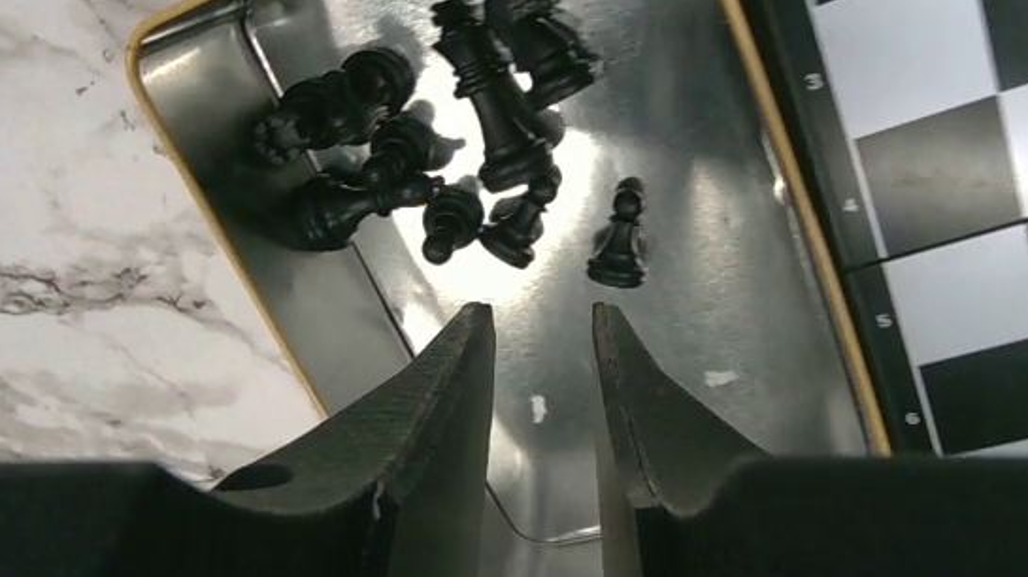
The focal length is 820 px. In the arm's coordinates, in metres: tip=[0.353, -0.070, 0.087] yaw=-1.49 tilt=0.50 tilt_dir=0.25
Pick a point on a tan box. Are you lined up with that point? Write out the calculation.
Tan box: pixel (698, 264)
Spot straight below the gripper: (575, 192)
Gap right in the picture ≈ 0.033 m
Gap up in the picture ≈ -0.020 m
Picture right, in the arm's axes = (cos(yaw), sin(yaw)) = (cos(-1.49), sin(-1.49)) = (0.081, -0.997)
Picture up, in the arm's axes = (-sin(yaw), cos(yaw)) = (0.997, 0.081)
Move = gap right × picture right + gap up × picture up = 0.033 × (0.081, -0.997) + (-0.020) × (0.997, 0.081) = (-0.017, -0.035) m
New position = tip + move = (0.353, -0.070) + (-0.017, -0.035) = (0.336, -0.105) m
Distance to move = √((-0.017)² + (-0.035)²) = 0.039 m
Lined up (within 0.02 m)? 0.039 ≥ 0.02, so no
